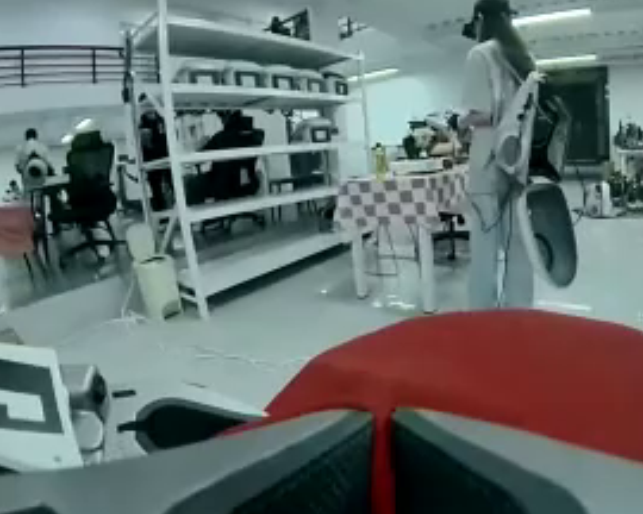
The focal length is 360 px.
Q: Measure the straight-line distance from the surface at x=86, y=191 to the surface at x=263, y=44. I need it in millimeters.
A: It's about 2206 millimeters.
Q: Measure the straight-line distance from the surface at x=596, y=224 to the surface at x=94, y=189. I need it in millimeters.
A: It's about 5119 millimeters.
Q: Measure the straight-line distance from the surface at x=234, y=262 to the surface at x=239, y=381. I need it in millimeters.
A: It's about 1315 millimeters.
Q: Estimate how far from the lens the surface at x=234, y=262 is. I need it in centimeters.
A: Depth: 283.7 centimeters.
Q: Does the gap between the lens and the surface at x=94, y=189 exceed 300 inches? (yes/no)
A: No.
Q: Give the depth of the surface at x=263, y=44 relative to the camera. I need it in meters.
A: Approximately 2.535 meters.
